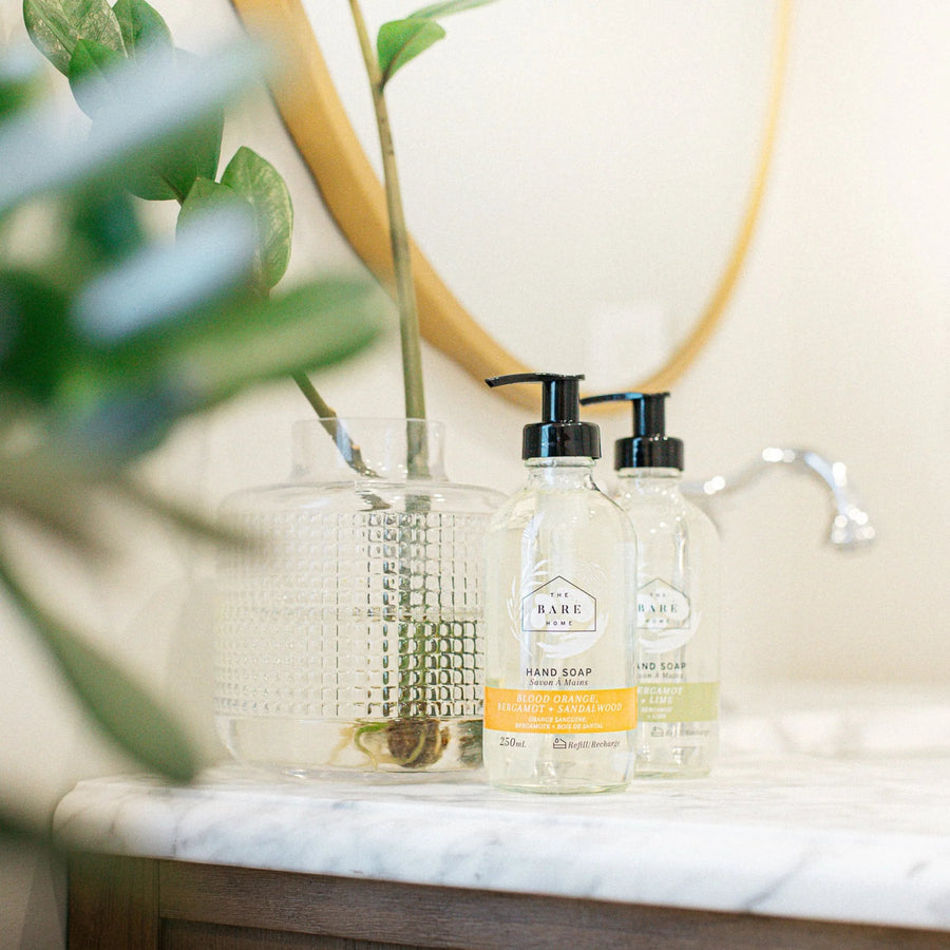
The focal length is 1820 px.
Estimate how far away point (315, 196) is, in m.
0.982
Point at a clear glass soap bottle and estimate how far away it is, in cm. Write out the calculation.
Pixel: (558, 616)
Endpoints: (558, 376), (562, 791)
Size in the image = sqrt((562 - 558)**2 + (791 - 376)**2) = 415 px
Real size ~ 17.8 cm
Distance = focal length * real size / size in the image = 1820 * 17.8 / 415 = 78.1 cm
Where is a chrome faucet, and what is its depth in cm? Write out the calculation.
Pixel: (812, 464)
Endpoints: (685, 483), (867, 513)
Size in the image = sqrt((867 - 685)**2 + (513 - 483)**2) = 184 px
Real size ~ 11.5 cm
Distance = focal length * real size / size in the image = 1820 * 11.5 / 184 = 113.8 cm
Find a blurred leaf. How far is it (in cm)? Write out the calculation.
Pixel: (213, 362)
Endpoints: (61, 422), (378, 296)
Size in the image = sqrt((378 - 61)**2 + (422 - 296)**2) = 341 px
Real size ~ 7.0 cm
Distance = focal length * real size / size in the image = 1820 * 7.0 / 341 = 37.4 cm
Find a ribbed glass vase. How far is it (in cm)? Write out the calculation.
Pixel: (355, 606)
Endpoints: (336, 767), (377, 419)
Size in the image = sqrt((377 - 336)**2 + (767 - 419)**2) = 350 px
Real size ~ 15.6 cm
Distance = focal length * real size / size in the image = 1820 * 15.6 / 350 = 81.1 cm
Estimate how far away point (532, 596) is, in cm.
77.6
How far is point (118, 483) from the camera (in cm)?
37.5
